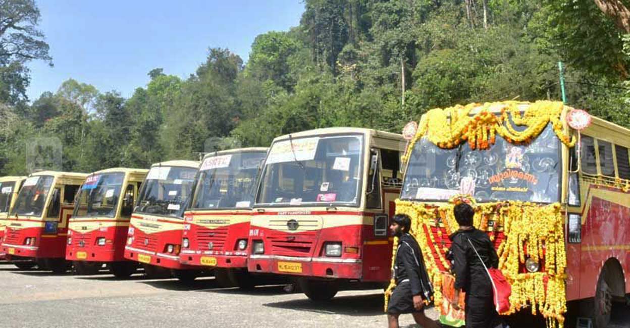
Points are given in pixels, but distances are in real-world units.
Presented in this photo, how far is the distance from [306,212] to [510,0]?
30259mm

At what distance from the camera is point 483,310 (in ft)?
22.3

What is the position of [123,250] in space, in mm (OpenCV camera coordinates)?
(-4272, 1919, 16656)

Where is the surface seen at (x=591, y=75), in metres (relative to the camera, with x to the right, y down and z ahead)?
(7.15, -2.29, 19.30)

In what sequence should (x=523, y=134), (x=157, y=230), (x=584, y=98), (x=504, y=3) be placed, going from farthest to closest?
(x=504, y=3)
(x=584, y=98)
(x=157, y=230)
(x=523, y=134)

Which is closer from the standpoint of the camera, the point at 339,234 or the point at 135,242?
the point at 339,234

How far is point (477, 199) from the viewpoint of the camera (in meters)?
8.77

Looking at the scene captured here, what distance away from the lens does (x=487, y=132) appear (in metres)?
9.04

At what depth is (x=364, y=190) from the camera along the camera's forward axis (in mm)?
10797

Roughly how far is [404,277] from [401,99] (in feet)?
149

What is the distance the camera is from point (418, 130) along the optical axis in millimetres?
9719

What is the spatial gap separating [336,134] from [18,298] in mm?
5862

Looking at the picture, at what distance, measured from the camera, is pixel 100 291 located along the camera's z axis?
13773 millimetres

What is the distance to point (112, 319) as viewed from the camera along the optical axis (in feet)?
31.8

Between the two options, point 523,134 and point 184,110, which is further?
point 184,110

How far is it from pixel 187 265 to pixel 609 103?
64.2 feet

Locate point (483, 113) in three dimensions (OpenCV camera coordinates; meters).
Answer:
(2.05, -0.62, 9.09)

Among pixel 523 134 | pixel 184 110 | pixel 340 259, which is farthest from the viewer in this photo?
pixel 184 110

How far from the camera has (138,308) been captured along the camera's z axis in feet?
35.7

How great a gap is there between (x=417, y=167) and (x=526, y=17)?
141 feet

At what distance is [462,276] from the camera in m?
6.85

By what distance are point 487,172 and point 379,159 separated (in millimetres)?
2545

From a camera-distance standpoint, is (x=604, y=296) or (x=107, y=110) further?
(x=107, y=110)
